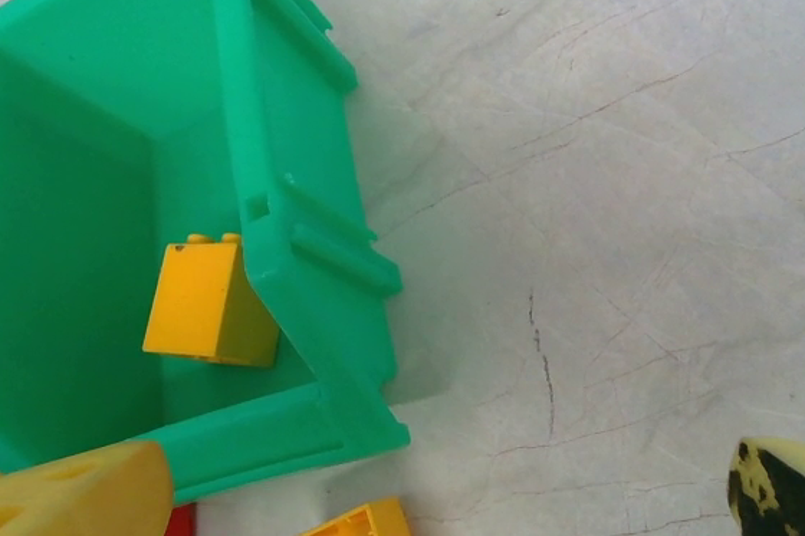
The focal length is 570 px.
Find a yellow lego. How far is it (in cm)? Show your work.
Location: (209, 305)
Opposite edges: (207, 361), (228, 233)
Span in the image = sqrt((228 - 207)^2 + (361 - 233)^2) = 130 px
Real span ≈ 4.5 cm
Depth = focal length * real span / span in the image = 570 * 4.5 / 130 = 19.7 cm
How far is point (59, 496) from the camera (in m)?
0.071
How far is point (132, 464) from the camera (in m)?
0.084
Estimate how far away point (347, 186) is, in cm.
20.8
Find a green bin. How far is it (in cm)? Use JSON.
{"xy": [295, 240], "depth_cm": 13.7}
